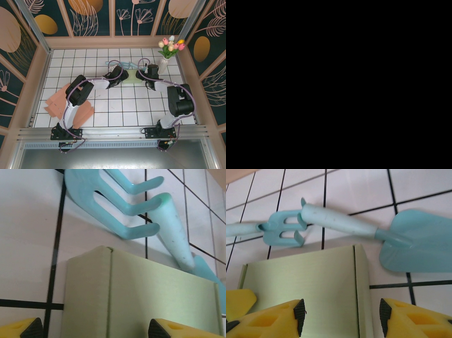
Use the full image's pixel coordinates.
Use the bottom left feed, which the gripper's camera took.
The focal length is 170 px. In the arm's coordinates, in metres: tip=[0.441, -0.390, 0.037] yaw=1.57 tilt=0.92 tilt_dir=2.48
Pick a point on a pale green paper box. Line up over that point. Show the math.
Pale green paper box: pixel (149, 289)
Going straight down, the gripper lands at: (95, 326)
Error right in the picture ≈ 0.029 m
Error up in the picture ≈ 0.021 m
Picture right, in the arm's axes = (cos(yaw), sin(yaw)) = (cos(1.57), sin(1.57)) = (0.001, 1.000)
Picture up, in the arm's axes = (-sin(yaw), cos(yaw)) = (-1.000, 0.001)
Move = error right · picture right + error up · picture up = 0.029 · (0.001, 1.000) + 0.021 · (-1.000, 0.001) = (-0.021, 0.029) m
Goal = tip + move = (0.441, -0.390) + (-0.021, 0.029) = (0.420, -0.361) m
Distance to move = √((-0.021)² + 0.029²) = 0.036 m
Lined up to begin with (within 0.02 m)? 0.036 ≥ 0.02, so no
